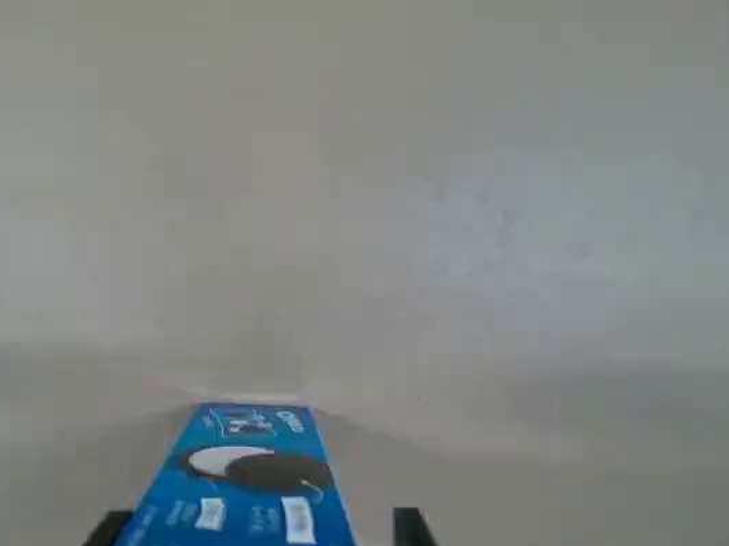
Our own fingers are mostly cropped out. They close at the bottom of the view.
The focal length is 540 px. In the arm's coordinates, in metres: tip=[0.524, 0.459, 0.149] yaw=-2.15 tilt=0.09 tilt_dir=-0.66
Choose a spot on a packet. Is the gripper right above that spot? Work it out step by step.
Packet: pixel (243, 538)
Where the gripper would land: (268, 520)
Gap right in the image ~ -0.005 m
Gap up in the image ~ 0.002 m
Image right, in the arm's axes = (cos(yaw), sin(yaw)) = (cos(-2.15), sin(-2.15)) = (-0.547, -0.837)
Image up, in the arm's axes = (-sin(yaw), cos(yaw)) = (0.837, -0.547)
Move = gap right * image right + gap up * image up = -0.005 * (-0.547, -0.837) + 0.002 * (0.837, -0.547) = (0.004, 0.003) m
Target = tip + move = (0.524, 0.459) + (0.004, 0.003) = (0.528, 0.462) m
Distance to move = sqrt(0.004**2 + 0.003**2) = 0.005 m
Lined up (within 0.02 m)? 0.005 < 0.02, so yes
